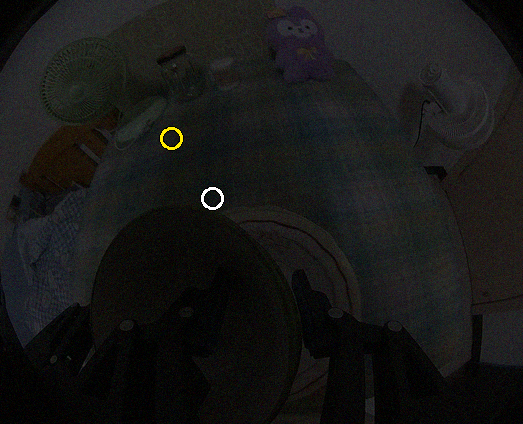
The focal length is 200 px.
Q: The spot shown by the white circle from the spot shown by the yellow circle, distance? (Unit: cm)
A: Approx. 20 cm
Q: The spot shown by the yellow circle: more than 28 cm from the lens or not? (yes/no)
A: Yes
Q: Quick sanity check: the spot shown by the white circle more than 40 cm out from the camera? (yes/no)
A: No
